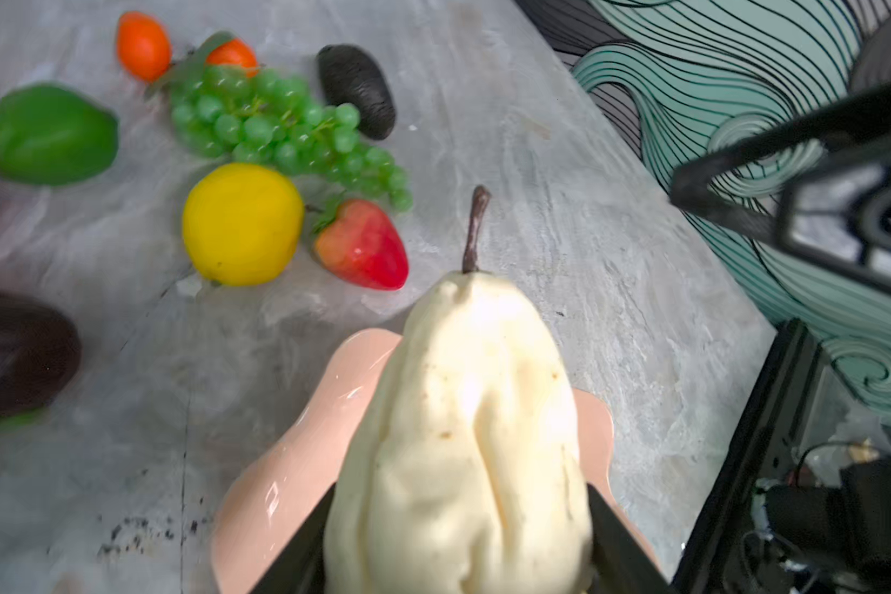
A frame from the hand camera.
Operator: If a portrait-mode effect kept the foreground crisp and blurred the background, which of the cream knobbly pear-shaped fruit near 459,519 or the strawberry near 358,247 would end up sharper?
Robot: the cream knobbly pear-shaped fruit
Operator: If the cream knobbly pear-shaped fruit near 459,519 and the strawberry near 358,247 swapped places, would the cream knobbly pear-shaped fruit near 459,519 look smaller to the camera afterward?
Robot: yes
